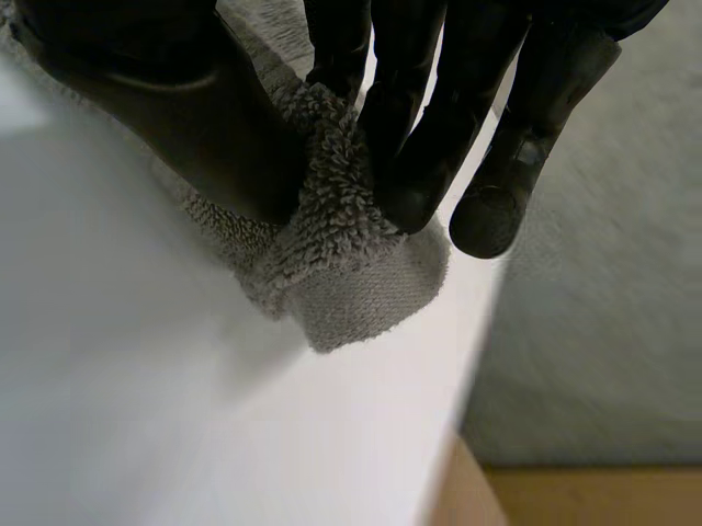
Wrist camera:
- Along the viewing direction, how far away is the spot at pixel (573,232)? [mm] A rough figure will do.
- 618 mm
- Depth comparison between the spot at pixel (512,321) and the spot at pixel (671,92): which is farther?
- the spot at pixel (512,321)
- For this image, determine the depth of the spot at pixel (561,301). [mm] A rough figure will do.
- 673 mm
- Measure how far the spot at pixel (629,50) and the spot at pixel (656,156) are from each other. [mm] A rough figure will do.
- 132 mm
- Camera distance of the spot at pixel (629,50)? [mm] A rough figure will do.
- 495 mm
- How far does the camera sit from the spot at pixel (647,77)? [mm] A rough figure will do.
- 498 mm
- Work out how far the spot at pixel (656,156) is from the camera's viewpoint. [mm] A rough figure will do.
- 530 mm
